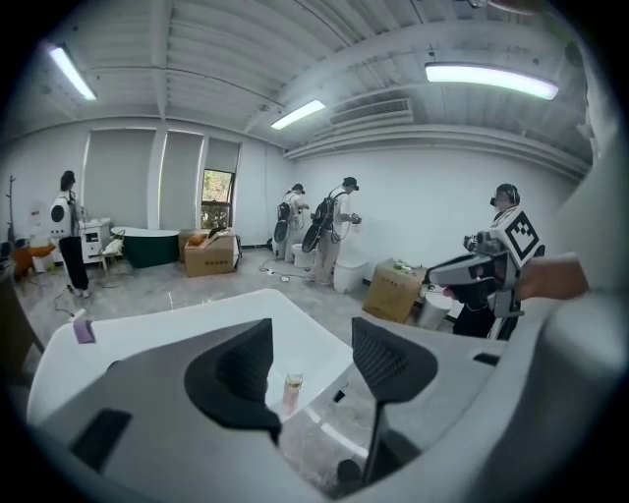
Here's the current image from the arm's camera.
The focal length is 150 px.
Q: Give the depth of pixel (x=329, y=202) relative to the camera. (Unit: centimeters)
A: 210.8
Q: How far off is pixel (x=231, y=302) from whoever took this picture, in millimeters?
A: 867
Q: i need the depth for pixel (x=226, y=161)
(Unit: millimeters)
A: 3006
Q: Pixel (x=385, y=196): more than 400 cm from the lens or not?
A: No.
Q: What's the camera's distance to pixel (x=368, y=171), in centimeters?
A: 264.2
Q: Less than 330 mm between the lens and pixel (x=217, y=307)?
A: No.
